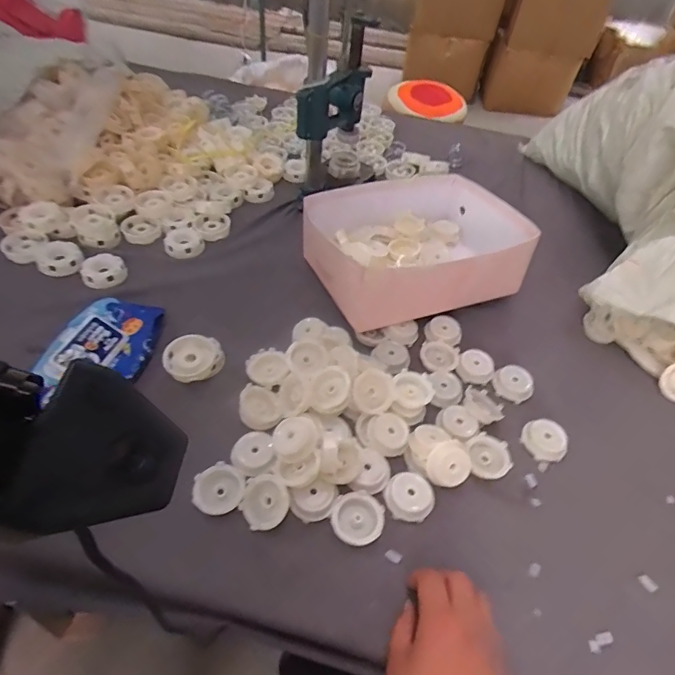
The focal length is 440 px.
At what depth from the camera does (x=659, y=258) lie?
1.958 ft

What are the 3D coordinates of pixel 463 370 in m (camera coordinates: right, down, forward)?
(0.176, 0.046, 0.609)

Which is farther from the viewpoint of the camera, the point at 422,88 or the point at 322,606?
the point at 422,88

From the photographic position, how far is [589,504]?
0.507 metres

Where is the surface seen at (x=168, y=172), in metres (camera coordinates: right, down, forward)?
(-0.316, -0.308, 0.811)

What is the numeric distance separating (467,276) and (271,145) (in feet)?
1.866

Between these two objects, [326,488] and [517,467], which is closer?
[326,488]

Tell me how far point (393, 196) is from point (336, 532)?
55.8 cm

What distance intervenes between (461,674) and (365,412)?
268mm

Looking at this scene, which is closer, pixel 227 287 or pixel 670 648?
pixel 670 648

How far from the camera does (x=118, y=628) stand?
959 mm

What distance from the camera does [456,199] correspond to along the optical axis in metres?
0.784

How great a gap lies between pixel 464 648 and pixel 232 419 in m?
0.380

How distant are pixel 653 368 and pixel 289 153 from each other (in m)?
0.778

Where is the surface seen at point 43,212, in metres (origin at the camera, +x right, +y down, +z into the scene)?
(-0.452, -0.192, 0.669)

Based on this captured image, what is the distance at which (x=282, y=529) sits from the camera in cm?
46.6

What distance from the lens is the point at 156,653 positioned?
0.959 metres

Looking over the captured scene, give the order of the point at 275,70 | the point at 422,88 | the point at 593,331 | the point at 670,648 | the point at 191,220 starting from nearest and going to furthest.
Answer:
1. the point at 670,648
2. the point at 593,331
3. the point at 191,220
4. the point at 275,70
5. the point at 422,88

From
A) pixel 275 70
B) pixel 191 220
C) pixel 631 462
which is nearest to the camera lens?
pixel 631 462

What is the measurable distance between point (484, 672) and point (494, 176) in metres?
0.951

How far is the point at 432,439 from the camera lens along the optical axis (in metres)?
0.512

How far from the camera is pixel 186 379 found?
0.551m

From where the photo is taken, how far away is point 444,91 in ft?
5.635
